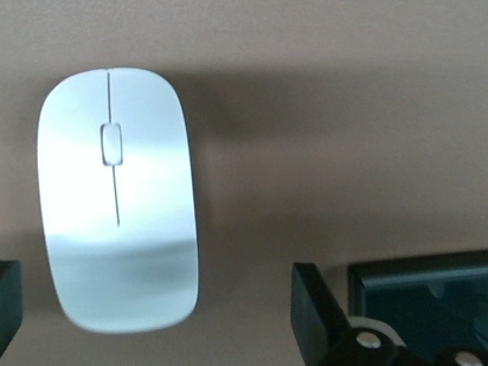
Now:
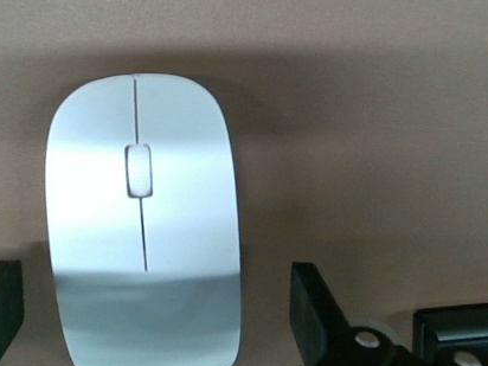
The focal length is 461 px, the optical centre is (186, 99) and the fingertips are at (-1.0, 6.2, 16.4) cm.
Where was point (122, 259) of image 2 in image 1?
[101, 222]
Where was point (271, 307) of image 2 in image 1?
[226, 268]
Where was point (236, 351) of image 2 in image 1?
[195, 300]
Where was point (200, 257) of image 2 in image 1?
[163, 220]
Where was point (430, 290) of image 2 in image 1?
[360, 248]
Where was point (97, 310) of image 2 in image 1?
[83, 264]
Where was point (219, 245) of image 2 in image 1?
[177, 211]
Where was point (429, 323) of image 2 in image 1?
[358, 273]
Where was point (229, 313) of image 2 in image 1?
[188, 270]
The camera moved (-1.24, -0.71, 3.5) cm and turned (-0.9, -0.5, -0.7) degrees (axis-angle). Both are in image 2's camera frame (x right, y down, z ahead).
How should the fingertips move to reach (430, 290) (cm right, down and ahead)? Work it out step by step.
Match in image 1: (360, 248)
Lens distortion: small
Without the rotation = (360, 248) rotated by (0.9, 0.5, 0.7) degrees = (362, 243)
Disparity in x = 362 - 430 = -68 px
Pixels from centre = 362 - 186 = 176 px
Depth = (focal length * move right - pixels from centre * move ahead) / disparity = (461 * (-1.24) - 176 * 3.5) / (-68) = (-571.64 - 616) / (-68) = -1187.64 / (-68) = 17.5 cm
Right of the camera = (x - centre x) * depth / focal length = (430 - 186) * 17.5 / 461 = 9.3 cm
Down from the camera = (y - centre y) * depth / focal length = (290 - 99) * 17.5 / 461 = 7.3 cm
Offset = (right, down, depth) - fingertips = (9.3, 7.3, 17.5) - (-1.0, 6.2, 16.4) = (10.3, 1.1, 1.1) cm
Would closing now pinch that exact spot? no
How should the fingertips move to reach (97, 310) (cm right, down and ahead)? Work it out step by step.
Match in image 1: (83, 264)
Lens distortion: small
Without the rotation = (83, 264) rotated by (0.9, 0.5, 0.7) degrees = (86, 254)
Disparity in y = 254 - 310 = -56 px
Pixels from centre = 254 - 99 = 155 px
Depth = (focal length * move down - pixels from centre * move ahead) / disparity = (461 * (-0.71) - 155 * 3.5) / (-56) = (-327.31 - 542.5) / (-56) = -869.81 / (-56) = 15.5 cm
Right of the camera = (x - centre x) * depth / focal length = (97 - 186) * 15.5 / 461 = -3.0 cm
Down from the camera = (y - centre y) * depth / focal length = (310 - 99) * 15.5 / 461 = 7.1 cm
Offset = (right, down, depth) - fingertips = (-3.0, 7.1, 15.5) - (-1.0, 6.2, 16.4) = (-2.0, 0.9, -0.9) cm
Would closing now pinch that exact spot? yes
